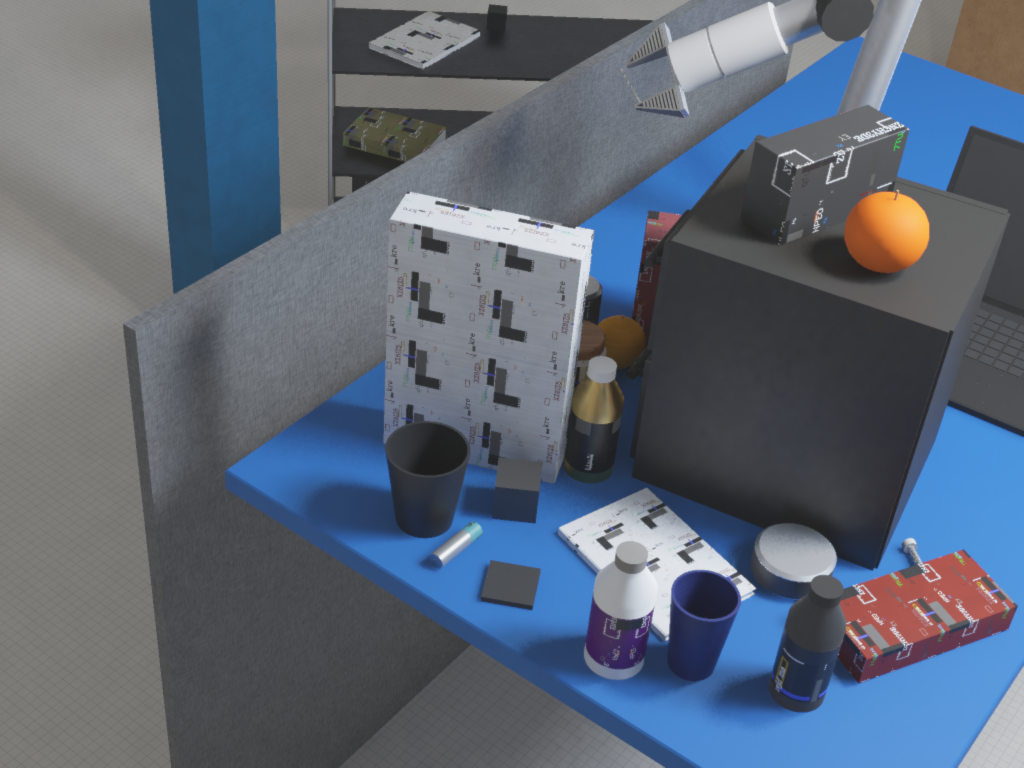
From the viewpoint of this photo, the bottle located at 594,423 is 5.3ft away.
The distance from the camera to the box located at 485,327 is 5.1ft.
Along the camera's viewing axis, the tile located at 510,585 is 5.0ft out.
